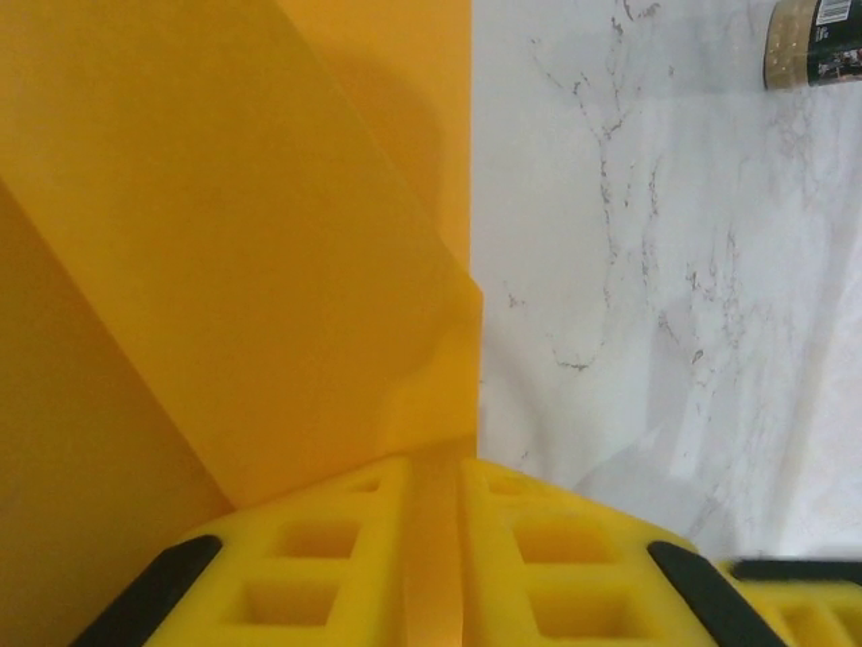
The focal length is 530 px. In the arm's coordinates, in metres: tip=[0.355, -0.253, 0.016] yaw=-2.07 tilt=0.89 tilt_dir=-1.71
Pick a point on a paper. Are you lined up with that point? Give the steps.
Paper: at (243, 243)
Spot straight below the gripper: (433, 485)
Gap right in the picture: about -0.033 m
Gap up in the picture: about 0.046 m
Picture right, in the arm's axes = (cos(yaw), sin(yaw)) = (cos(-2.07), sin(-2.07)) = (-0.479, -0.878)
Picture up, in the arm's axes = (-sin(yaw), cos(yaw)) = (0.878, -0.479)
Move = gap right * picture right + gap up * picture up = -0.033 * (-0.479, -0.878) + 0.046 * (0.878, -0.479) = (0.056, 0.007) m
Goal = tip + move = (0.355, -0.253) + (0.056, 0.007) = (0.411, -0.246) m
Length of the move = sqrt(0.056^2 + 0.007^2) = 0.056 m
Lined up (within 0.02 m)? 0.056 >= 0.02, so no
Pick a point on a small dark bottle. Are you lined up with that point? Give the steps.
Small dark bottle: at (815, 41)
Spot straight below the gripper: (433, 485)
Gap right in the picture: about 0.218 m
Gap up in the picture: about 0.113 m
Picture right, in the arm's axes = (cos(yaw), sin(yaw)) = (cos(-2.07), sin(-2.07)) = (-0.479, -0.878)
Picture up, in the arm's axes = (-sin(yaw), cos(yaw)) = (0.878, -0.479)
Move = gap right * picture right + gap up * picture up = 0.218 * (-0.479, -0.878) + 0.113 * (0.878, -0.479) = (-0.005, -0.246) m
Goal = tip + move = (0.355, -0.253) + (-0.005, -0.246) = (0.350, -0.499) m
Length of the move = sqrt((-0.005)^2 + (-0.246)^2) = 0.246 m
Lined up (within 0.02 m)? 0.246 >= 0.02, so no
